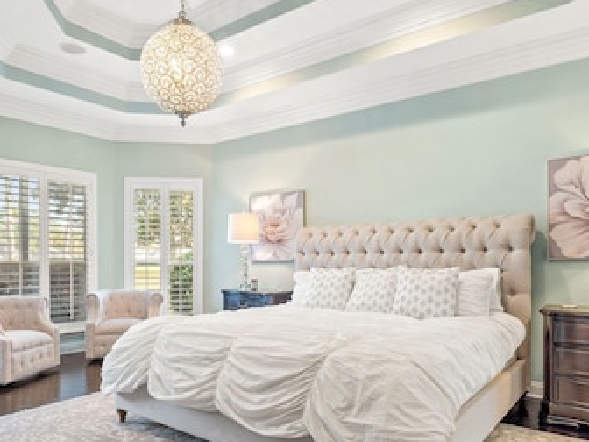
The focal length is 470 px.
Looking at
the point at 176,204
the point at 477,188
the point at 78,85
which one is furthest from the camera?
the point at 176,204

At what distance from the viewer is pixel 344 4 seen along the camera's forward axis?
407 cm

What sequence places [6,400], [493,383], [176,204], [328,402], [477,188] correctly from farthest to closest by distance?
1. [176,204]
2. [477,188]
3. [6,400]
4. [493,383]
5. [328,402]

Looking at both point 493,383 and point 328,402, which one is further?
point 493,383

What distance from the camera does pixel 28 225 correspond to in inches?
212

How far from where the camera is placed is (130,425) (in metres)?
3.22

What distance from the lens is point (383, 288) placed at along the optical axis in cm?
406

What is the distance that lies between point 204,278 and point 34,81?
3.09 metres

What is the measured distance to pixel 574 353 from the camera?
342 cm

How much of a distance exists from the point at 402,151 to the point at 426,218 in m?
0.73

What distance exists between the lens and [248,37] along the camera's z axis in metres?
4.64

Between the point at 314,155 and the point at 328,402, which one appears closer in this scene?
the point at 328,402

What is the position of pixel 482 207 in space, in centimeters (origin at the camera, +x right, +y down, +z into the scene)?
(169, -10, 440)

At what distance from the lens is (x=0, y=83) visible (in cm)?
474

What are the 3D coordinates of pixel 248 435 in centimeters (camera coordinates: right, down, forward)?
(-27, 121, 254)

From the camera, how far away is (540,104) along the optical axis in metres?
4.19

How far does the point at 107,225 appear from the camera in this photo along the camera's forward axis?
6120 mm

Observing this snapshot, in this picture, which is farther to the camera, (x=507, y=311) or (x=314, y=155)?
(x=314, y=155)

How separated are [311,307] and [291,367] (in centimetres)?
194

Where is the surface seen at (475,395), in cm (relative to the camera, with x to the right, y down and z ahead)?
(101, 99, 266)

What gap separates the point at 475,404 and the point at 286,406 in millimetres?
1070

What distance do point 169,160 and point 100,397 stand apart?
3.47 m

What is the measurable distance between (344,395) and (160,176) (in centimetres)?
493
